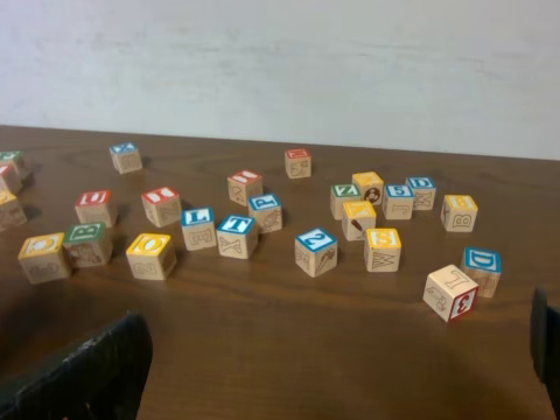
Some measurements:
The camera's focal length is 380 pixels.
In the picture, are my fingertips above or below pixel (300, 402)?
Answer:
above
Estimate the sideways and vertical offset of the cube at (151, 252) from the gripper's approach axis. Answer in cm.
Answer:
16.3 to the left / 9.9 down
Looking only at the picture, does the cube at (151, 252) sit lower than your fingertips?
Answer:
no
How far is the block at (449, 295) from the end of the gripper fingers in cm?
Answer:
21.9
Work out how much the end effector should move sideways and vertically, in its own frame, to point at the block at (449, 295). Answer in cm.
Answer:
8.5 to the right / 11.2 down
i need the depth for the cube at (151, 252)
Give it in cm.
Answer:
32.5
